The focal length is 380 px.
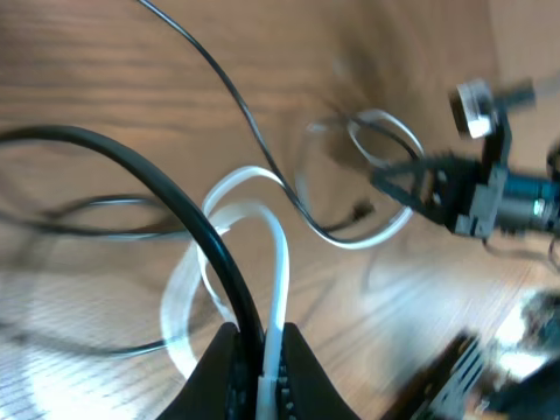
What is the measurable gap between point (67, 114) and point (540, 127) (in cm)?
84.4

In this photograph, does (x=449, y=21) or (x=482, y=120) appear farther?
(x=449, y=21)

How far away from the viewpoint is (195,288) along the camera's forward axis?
0.305 metres

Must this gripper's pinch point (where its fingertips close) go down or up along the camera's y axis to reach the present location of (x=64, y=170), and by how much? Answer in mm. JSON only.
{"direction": "up", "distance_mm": 60}

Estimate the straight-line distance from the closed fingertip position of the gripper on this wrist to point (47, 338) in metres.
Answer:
0.203

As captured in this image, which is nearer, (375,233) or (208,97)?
(208,97)

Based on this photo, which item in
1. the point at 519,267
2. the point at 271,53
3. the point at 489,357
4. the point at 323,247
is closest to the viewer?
the point at 271,53

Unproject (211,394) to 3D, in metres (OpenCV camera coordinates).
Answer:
(-0.011, 0.030, 0.061)

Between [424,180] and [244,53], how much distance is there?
208mm

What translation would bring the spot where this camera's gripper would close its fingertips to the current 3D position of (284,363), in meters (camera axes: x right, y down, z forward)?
(0.007, -0.004, -0.021)

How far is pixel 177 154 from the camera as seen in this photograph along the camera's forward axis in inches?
11.85

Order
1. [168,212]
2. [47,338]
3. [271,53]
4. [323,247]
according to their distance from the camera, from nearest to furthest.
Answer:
[47,338], [168,212], [271,53], [323,247]

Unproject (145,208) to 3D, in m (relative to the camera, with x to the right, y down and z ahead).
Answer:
(-0.102, -0.001, 0.280)

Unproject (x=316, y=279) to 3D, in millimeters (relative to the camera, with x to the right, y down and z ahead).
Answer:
(38, 73, 401)

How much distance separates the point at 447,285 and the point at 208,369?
0.594 metres

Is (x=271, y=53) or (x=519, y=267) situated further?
(x=519, y=267)

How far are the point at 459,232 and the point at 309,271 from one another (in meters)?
0.145

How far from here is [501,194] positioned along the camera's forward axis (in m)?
0.323

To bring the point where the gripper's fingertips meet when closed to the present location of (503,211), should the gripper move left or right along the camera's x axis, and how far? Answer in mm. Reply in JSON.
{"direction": "right", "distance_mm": 197}

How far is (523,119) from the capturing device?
0.783m

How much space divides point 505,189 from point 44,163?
356 millimetres

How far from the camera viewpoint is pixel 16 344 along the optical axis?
221 millimetres

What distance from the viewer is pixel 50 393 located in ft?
0.758

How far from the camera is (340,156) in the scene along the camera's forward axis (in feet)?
1.438

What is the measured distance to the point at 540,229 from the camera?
335 millimetres

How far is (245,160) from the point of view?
34.7 centimetres

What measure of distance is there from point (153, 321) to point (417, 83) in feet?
1.616
